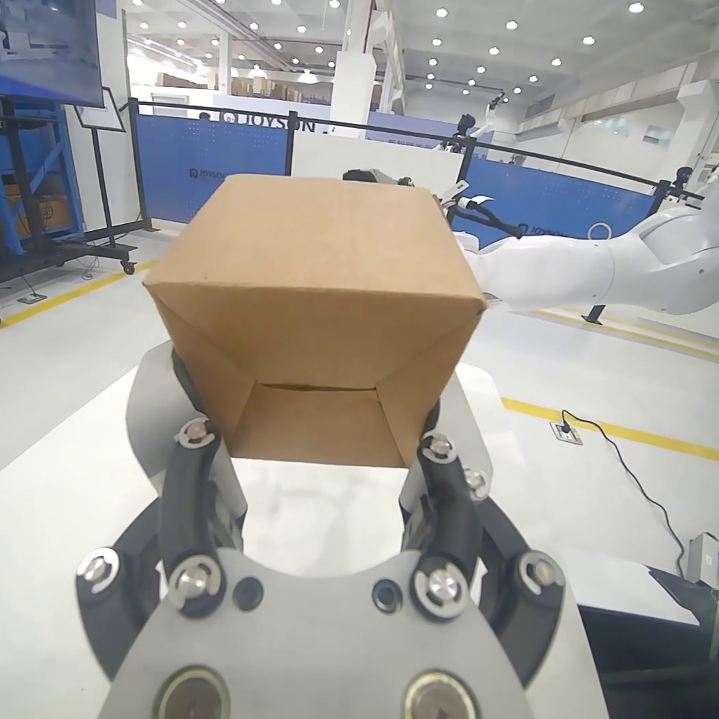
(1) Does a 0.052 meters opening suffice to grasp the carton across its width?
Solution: No.
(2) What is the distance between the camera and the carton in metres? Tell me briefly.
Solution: I'd say 0.078 meters.
